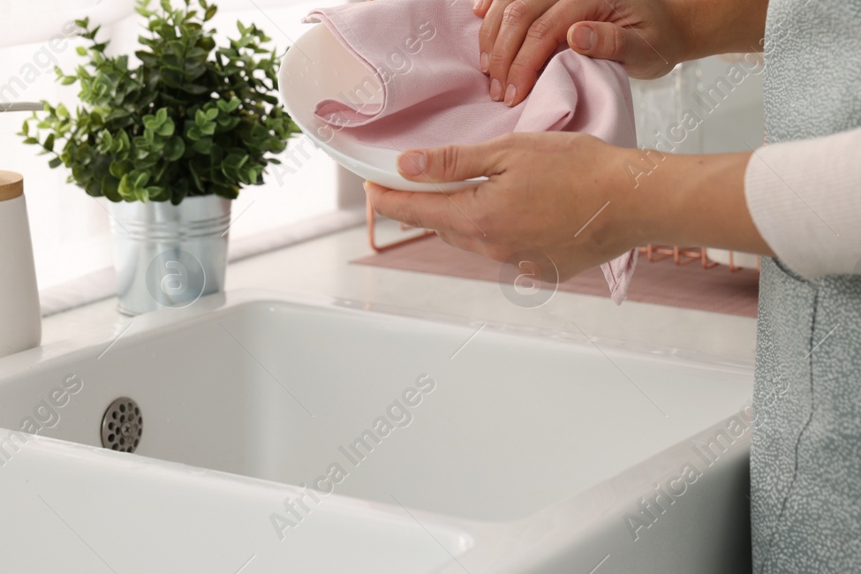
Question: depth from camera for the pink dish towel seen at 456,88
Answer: 138.7 centimetres

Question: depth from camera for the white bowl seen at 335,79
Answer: 138.2 centimetres

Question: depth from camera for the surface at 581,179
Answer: 123.7 centimetres

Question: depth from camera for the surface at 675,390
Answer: 157.9 centimetres

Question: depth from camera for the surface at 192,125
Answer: 170.0 centimetres

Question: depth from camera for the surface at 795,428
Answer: 128.2 centimetres

